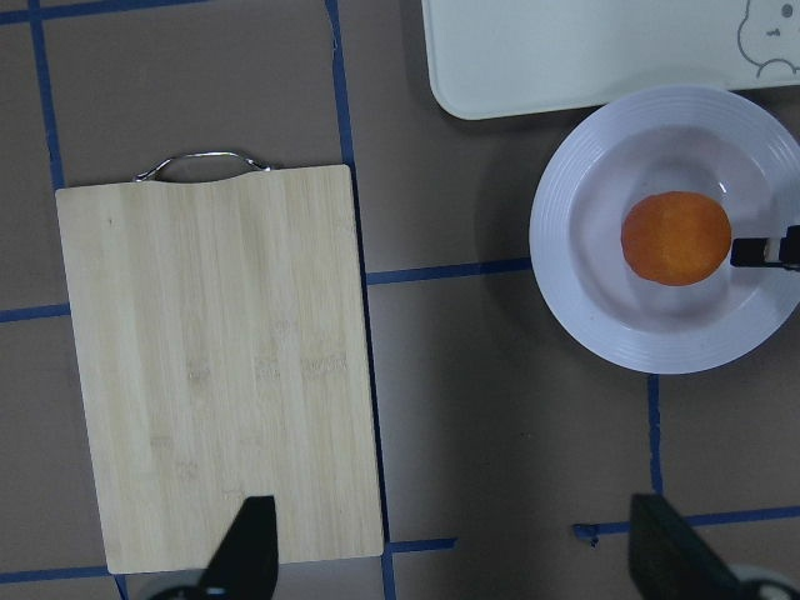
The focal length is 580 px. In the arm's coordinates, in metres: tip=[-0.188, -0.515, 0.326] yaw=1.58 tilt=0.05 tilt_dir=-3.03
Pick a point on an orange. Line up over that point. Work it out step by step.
Orange: pixel (676, 231)
Where the gripper would land: (423, 345)
Error right in the image ≈ 0.179 m
Error up in the image ≈ 0.088 m
Image right, in the arm's axes = (cos(yaw), sin(yaw)) = (cos(1.58), sin(1.58)) = (-0.009, 1.000)
Image up, in the arm's axes = (-sin(yaw), cos(yaw)) = (-1.000, -0.009)
Move = error right × image right + error up × image up = 0.179 × (-0.009, 1.000) + 0.088 × (-1.000, -0.009) = (-0.090, 0.178) m
Goal = tip + move = (-0.188, -0.515) + (-0.090, 0.178) = (-0.278, -0.337) m
Length of the move = √((-0.090)² + 0.178²) = 0.199 m
Lined up before moving (within 0.02 m)? 0.199 ≥ 0.02, so no
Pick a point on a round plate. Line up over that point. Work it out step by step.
Round plate: pixel (693, 138)
Where the gripper would land: (423, 345)
Error right in the image ≈ 0.213 m
Error up in the image ≈ 0.163 m
Image right, in the arm's axes = (cos(yaw), sin(yaw)) = (cos(1.58), sin(1.58)) = (-0.009, 1.000)
Image up, in the arm's axes = (-sin(yaw), cos(yaw)) = (-1.000, -0.009)
Move = error right × image right + error up × image up = 0.213 × (-0.009, 1.000) + 0.163 × (-1.000, -0.009) = (-0.165, 0.212) m
Goal = tip + move = (-0.188, -0.515) + (-0.165, 0.212) = (-0.353, -0.303) m
Length of the move = √((-0.165)² + 0.212²) = 0.269 m
Lined up before moving (within 0.02 m)? 0.269 ≥ 0.02, so no
